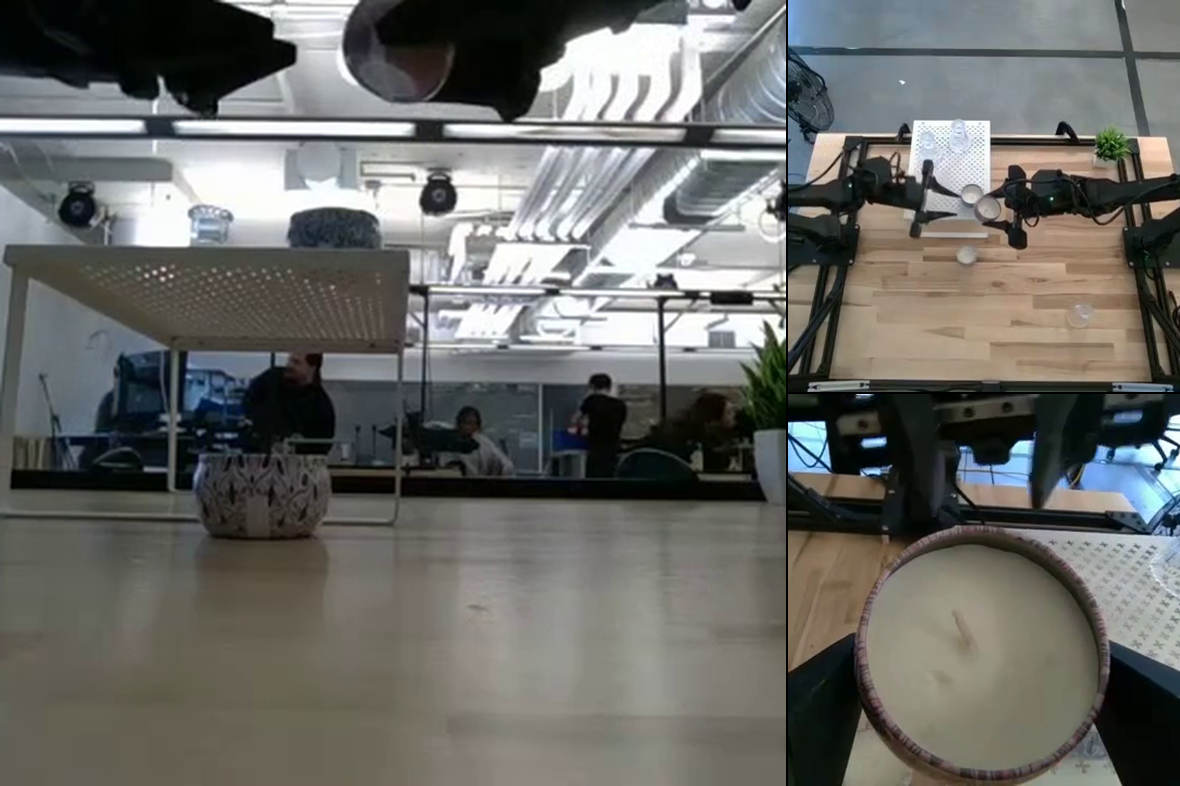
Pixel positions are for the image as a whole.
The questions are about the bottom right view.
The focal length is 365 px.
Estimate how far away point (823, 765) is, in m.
0.07
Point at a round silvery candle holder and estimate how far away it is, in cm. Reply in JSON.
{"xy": [980, 652], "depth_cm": 8.3}
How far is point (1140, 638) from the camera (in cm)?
25.3
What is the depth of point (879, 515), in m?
0.57
